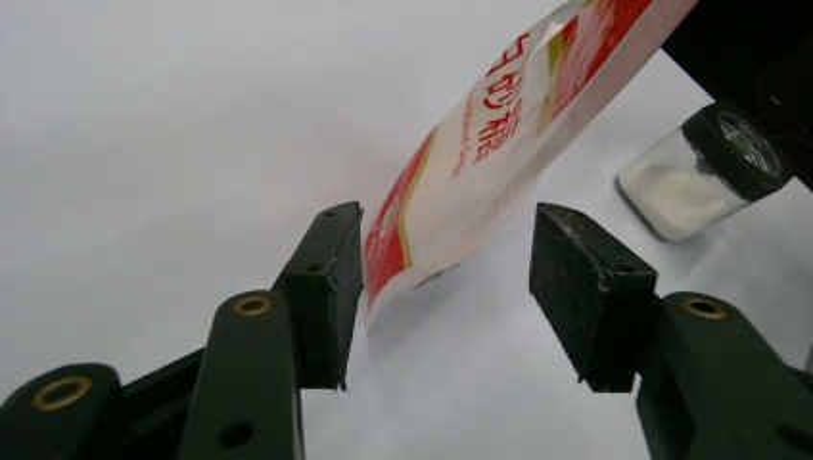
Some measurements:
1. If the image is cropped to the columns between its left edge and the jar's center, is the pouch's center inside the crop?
yes
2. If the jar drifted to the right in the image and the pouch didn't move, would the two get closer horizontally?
no
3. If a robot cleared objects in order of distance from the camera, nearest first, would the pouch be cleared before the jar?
yes
